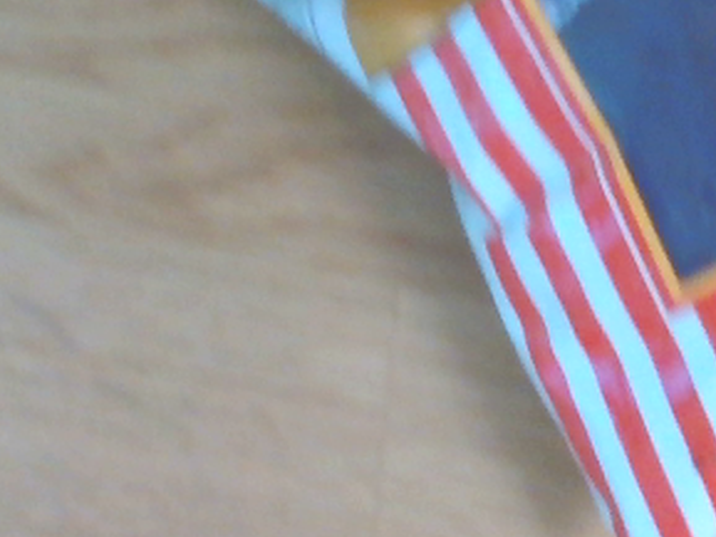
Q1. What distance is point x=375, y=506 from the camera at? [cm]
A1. About 24.4 cm.

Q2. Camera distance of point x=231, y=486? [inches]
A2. About 9.4 in.

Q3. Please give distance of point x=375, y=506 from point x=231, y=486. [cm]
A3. About 2.4 cm.

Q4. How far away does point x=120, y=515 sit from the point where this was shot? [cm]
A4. About 23.5 cm.

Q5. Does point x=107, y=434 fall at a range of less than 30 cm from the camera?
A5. Yes.

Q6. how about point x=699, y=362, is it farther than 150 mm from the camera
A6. Yes.

